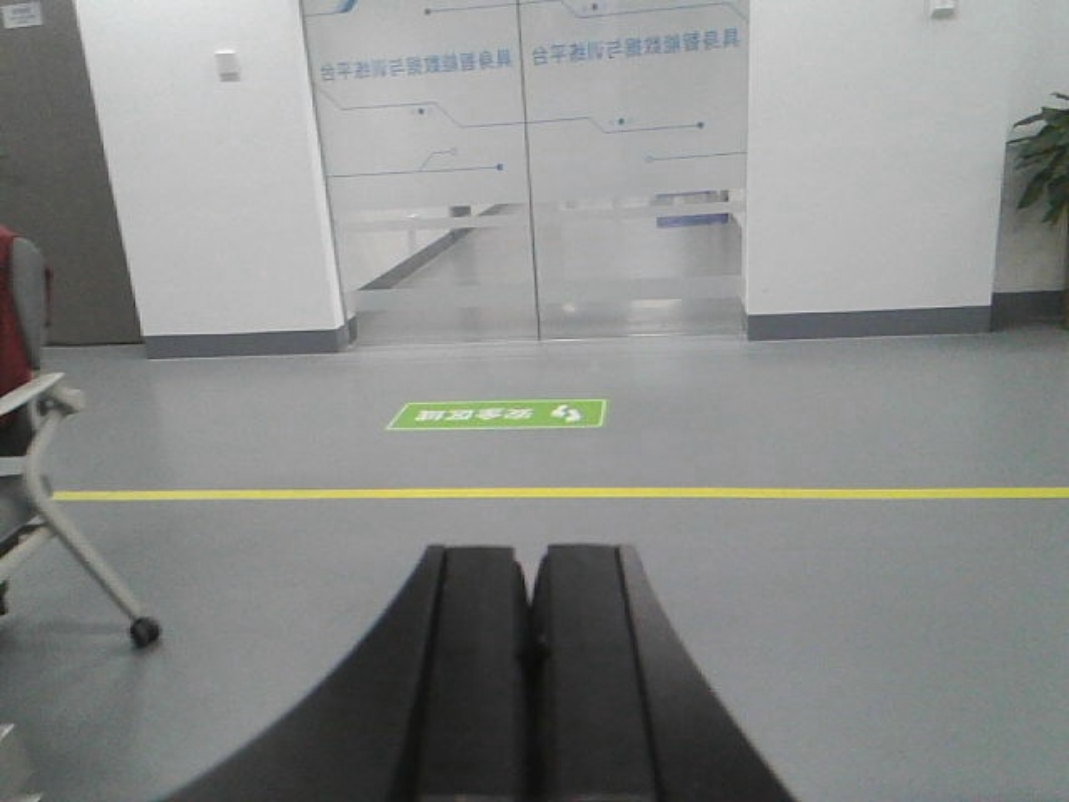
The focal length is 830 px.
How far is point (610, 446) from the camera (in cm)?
245.3
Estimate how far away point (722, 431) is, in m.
2.511
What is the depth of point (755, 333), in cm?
343.7
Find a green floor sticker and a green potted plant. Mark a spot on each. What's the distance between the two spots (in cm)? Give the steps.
Green floor sticker: pixel (547, 413), depth ≈ 275.6 cm
Green potted plant: pixel (1044, 149), depth ≈ 309.2 cm
Difference in the image plane ≈ 209.4 cm
Depth difference = 309.2 − 275.6 = 33.6 cm
Straight-line distance = √(difference in the image plane² + depth difference²) = √(209.4² + 33.6²) = 212.1 cm
